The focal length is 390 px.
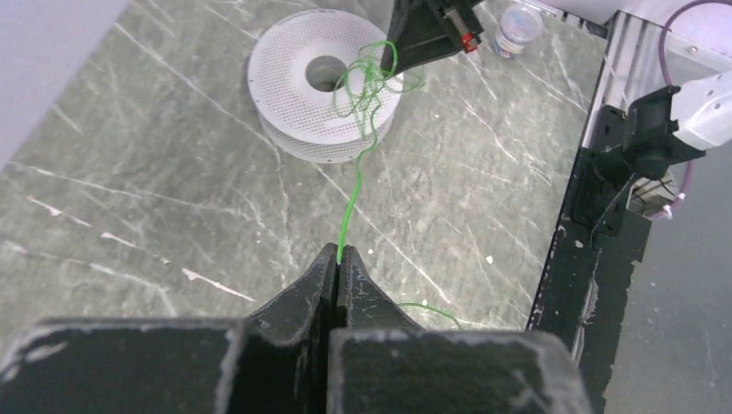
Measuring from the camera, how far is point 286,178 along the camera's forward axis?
532mm

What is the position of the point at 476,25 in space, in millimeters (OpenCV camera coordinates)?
(91, -148, 320)

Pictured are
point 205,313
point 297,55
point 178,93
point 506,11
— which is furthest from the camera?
point 506,11

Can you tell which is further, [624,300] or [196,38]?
[196,38]

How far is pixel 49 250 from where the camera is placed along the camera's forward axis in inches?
18.77

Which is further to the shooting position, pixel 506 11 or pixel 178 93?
pixel 506 11

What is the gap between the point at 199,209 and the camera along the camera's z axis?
0.509 meters

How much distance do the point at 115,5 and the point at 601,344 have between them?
2.701ft

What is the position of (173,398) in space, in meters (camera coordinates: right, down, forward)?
(-0.015, 0.015, 0.030)

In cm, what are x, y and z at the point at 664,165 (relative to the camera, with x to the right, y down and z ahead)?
(34.5, -4.8, 45.6)

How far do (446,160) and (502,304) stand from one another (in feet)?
0.684

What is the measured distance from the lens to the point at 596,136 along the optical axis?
0.588 metres

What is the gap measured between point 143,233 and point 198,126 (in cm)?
16.0

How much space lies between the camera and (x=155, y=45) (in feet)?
1.853

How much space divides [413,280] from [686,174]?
45.0 centimetres

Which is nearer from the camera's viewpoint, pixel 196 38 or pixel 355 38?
pixel 355 38

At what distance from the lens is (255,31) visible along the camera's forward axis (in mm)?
587

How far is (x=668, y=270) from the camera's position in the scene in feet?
1.798

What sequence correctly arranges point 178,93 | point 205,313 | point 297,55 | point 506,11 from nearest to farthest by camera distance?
1. point 205,313
2. point 297,55
3. point 178,93
4. point 506,11

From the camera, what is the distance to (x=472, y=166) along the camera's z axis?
0.563 meters

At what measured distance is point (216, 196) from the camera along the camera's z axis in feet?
1.692

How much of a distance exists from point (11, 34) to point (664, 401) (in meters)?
0.912

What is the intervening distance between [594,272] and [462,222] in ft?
0.624
